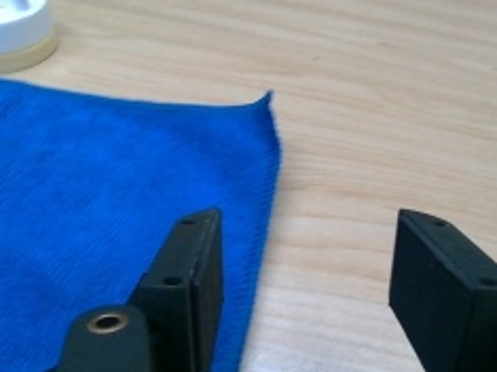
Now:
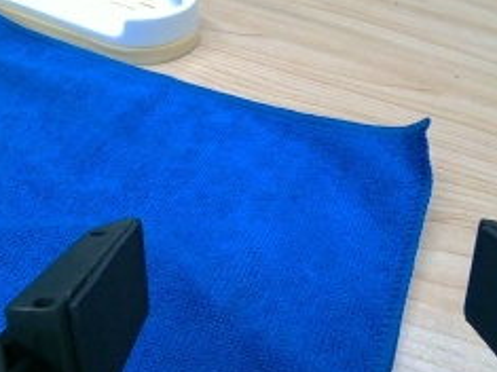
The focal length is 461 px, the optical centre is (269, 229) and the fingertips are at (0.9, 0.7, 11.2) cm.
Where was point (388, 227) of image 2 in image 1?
[245, 199]
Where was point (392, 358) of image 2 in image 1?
[248, 320]
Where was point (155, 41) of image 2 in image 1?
[5, 48]
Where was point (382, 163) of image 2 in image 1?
[236, 140]
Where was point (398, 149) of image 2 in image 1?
[250, 124]
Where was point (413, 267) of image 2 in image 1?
[267, 232]
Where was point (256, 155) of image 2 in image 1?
[115, 148]
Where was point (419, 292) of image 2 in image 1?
[280, 256]
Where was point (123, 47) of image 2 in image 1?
out of view
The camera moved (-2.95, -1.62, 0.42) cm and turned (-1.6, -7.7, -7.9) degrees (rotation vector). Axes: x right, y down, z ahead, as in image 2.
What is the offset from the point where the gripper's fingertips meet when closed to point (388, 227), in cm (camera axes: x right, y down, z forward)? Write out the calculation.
In image 1: (245, 199)
Lens distortion: small
Corrected for the turn = (245, 199) rotated by (1.6, 7.7, 7.9) degrees = (312, 187)
Parallax in x = 312 − 388 = -76 px
Pixels from centre = 312 − 269 = 43 px
Depth = (focal length × move right − pixels from centre × move ahead) ÷ parallax = (461 × (-2.95) − 43 × 0.42) ÷ (-76) = (-1359.95 − 18.06) ÷ (-76) = -1378.01 ÷ (-76) = 18.1 cm
Right of the camera = (x − centre x) × depth ÷ focal length = (388 − 269) × 18.1 ÷ 461 = 4.7 cm
Down from the camera = (y − centre y) × depth ÷ focal length = (227 − 229) × 18.1 ÷ 461 = -0.1 cm
From the fingertips = (right, down, depth) − fingertips = (4.7, -0.1, 18.1) − (0.9, 0.7, 11.2) = (3.8, -0.8, 6.9) cm
Between the fingers? no
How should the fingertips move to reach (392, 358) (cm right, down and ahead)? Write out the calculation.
In image 1: (248, 320)
Lens distortion: small
Corrected for the turn = (248, 320) rotated by (1.6, 7.7, 7.9) degrees = (298, 307)
Parallax in x = 298 − 392 = -94 px
Pixels from centre = 298 − 269 = 29 px
Depth = (focal length × move right − pixels from centre × move ahead) ÷ parallax = (461 × (-2.95) − 29 × 0.42) ÷ (-94) = (-1359.95 − 12.18) ÷ (-94) = -1372.13 ÷ (-94) = 14.6 cm
Right of the camera = (x − centre x) × depth ÷ focal length = (392 − 269) × 14.6 ÷ 461 = 3.9 cm
Down from the camera = (y − centre y) × depth ÷ focal length = (358 − 229) × 14.6 ÷ 461 = 4.1 cm
From the fingertips = (right, down, depth) − fingertips = (3.9, 4.1, 14.6) − (0.9, 0.7, 11.2) = (3.0, 3.4, 3.4) cm
Between the fingers? no
